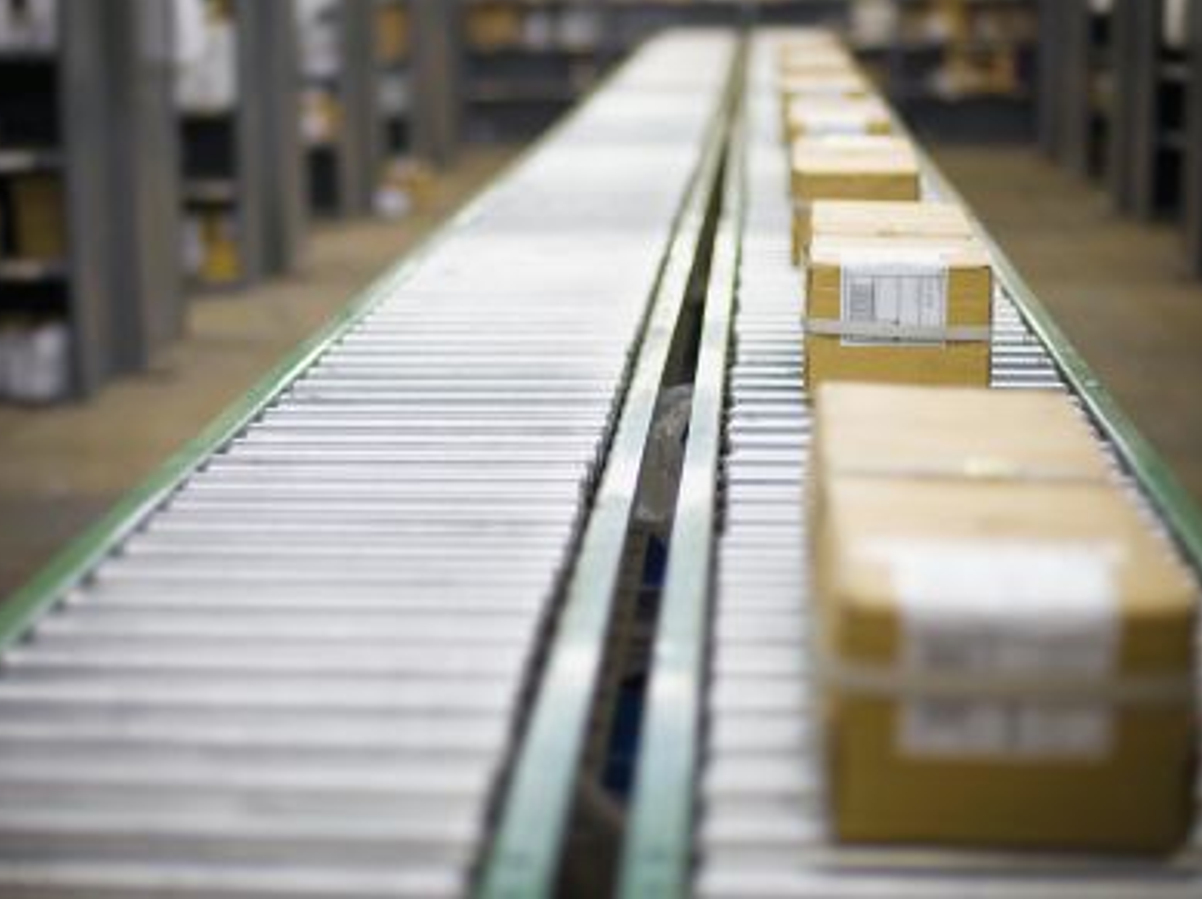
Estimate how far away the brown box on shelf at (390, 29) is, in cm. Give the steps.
Opposite edges: (392, 2), (392, 63)
Physical size ≈ 38.3 cm
Size in pixels = 63 - 2 = 61 px
Focal length ≈ 2290 px
Distance from the camera = focal length × physical size / size in pixels = 2290 × 38.3 / 61 = 1437.8 cm
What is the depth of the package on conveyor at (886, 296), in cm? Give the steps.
Opposite edges: (898, 201), (898, 383)
Physical size ≈ 28.1 cm
Size in pixels = 383 - 201 = 182 px
Distance from the camera = focal length × physical size / size in pixels = 2290 × 28.1 / 182 = 353.6 cm
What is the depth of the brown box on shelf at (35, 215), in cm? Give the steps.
Opposite edges: (36, 173), (43, 259)
Physical size ≈ 30.2 cm
Size in pixels = √((43 - 36)² + (259 - 173)²) = 86 px
Distance from the camera = focal length × physical size / size in pixels = 2290 × 30.2 / 86 = 804.2 cm
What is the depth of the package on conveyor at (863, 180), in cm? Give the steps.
Opposite edges: (790, 191), (920, 191)
Physical size ≈ 27.7 cm
Size in pixels = 920 - 790 = 130 px
Distance from the camera = focal length × physical size / size in pixels = 2290 × 27.7 / 130 = 487.9 cm
